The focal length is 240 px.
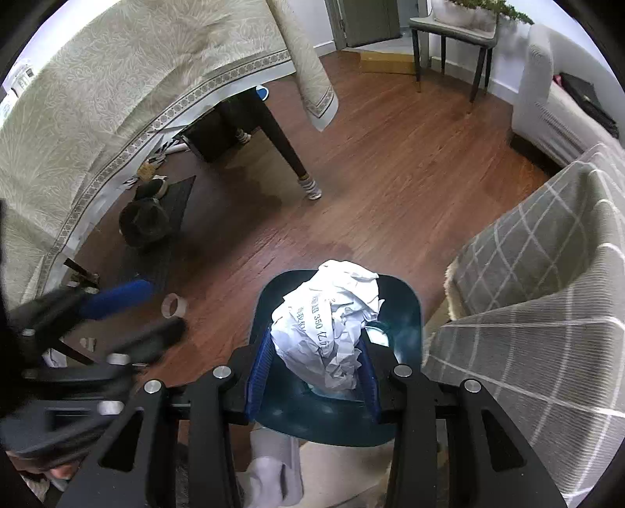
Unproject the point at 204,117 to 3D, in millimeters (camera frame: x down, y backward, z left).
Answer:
(-605, -780, 446)

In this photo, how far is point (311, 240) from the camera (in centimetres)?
69.0

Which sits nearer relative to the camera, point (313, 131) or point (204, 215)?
point (204, 215)

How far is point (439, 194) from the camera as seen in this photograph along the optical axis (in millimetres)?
664

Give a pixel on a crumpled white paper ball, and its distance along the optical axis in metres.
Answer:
(328, 328), 0.104 metres

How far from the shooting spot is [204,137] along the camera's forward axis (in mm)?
864

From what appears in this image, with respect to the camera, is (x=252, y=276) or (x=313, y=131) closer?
(x=252, y=276)

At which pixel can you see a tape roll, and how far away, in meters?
(175, 306), 0.692 meters

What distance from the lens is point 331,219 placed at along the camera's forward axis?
708mm

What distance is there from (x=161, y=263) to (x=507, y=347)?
990 mm

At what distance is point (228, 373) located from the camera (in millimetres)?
76

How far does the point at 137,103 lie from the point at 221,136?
31.10 inches

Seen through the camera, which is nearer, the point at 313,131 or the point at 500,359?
the point at 500,359

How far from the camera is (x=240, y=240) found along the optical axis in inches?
29.49

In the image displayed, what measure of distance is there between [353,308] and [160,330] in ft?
0.334

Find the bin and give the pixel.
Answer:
[402, 313]

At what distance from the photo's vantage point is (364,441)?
230mm

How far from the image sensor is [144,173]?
1.055 metres

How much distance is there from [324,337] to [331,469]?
55.7 cm

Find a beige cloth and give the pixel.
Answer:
(117, 98)

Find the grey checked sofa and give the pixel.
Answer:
(547,274)

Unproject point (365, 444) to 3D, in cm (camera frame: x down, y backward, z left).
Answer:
(21.1, -21.8, -6.3)
